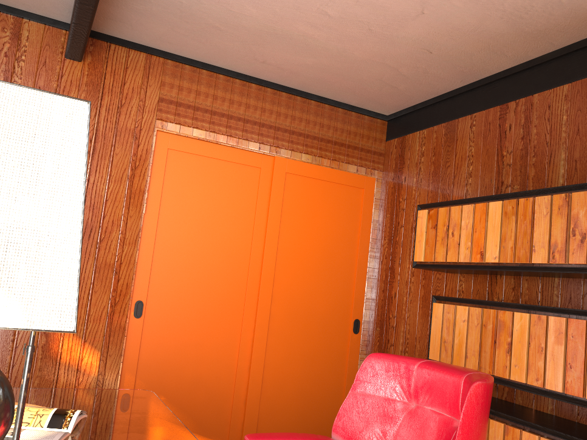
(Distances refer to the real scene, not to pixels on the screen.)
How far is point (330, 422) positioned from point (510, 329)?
1844 mm

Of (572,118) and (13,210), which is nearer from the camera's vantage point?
(13,210)

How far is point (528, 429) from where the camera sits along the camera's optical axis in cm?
239

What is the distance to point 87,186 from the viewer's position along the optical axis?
10.7 ft

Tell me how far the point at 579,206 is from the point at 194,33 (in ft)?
7.45

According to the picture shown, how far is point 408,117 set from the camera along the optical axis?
13.2 feet

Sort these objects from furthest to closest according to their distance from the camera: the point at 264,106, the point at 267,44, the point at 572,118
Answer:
the point at 264,106
the point at 267,44
the point at 572,118

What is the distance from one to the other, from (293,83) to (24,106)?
3.30 meters

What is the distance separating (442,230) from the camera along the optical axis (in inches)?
120

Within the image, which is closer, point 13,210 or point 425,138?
point 13,210

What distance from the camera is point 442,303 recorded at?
3.00 metres

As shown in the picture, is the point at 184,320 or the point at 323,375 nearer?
the point at 184,320

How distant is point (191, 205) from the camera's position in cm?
358

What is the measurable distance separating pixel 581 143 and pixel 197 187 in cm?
229

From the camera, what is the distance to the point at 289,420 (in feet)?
12.4

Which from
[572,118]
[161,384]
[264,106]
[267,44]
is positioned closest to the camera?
[572,118]

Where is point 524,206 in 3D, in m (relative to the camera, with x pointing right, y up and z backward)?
(1.10, 0.07, -2.56)

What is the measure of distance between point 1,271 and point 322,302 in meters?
3.44

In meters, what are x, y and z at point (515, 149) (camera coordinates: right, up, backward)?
(1.27, 0.40, -3.07)

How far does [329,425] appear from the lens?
391 centimetres

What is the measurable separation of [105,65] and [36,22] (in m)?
0.44

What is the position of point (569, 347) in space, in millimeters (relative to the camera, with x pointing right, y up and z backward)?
(1152, -531, -2242)

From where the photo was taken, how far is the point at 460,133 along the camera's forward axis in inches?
138
